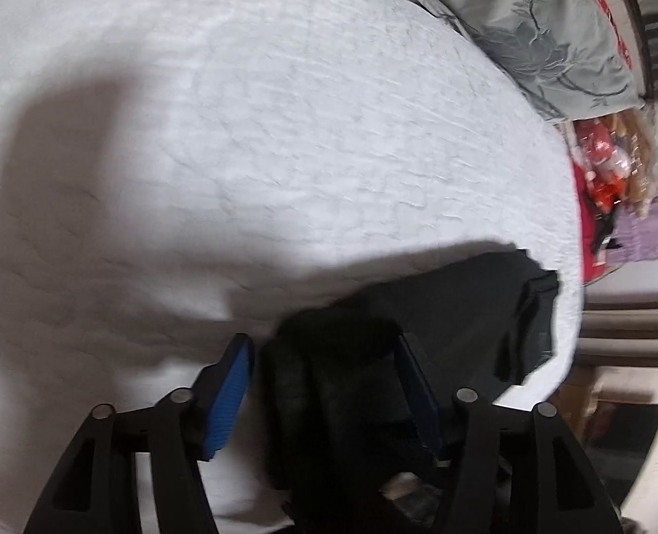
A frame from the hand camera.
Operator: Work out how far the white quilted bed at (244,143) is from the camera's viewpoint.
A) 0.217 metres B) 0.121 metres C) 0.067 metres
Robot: B
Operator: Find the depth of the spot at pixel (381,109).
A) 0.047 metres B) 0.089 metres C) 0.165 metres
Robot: C
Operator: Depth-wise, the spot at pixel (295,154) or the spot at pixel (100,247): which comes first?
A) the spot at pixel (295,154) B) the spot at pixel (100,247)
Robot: B
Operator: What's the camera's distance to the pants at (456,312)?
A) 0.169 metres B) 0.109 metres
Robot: A
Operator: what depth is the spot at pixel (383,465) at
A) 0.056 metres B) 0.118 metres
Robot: B
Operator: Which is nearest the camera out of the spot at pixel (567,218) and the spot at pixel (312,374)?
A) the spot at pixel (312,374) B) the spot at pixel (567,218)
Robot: A
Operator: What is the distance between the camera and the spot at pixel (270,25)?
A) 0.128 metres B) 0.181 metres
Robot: A
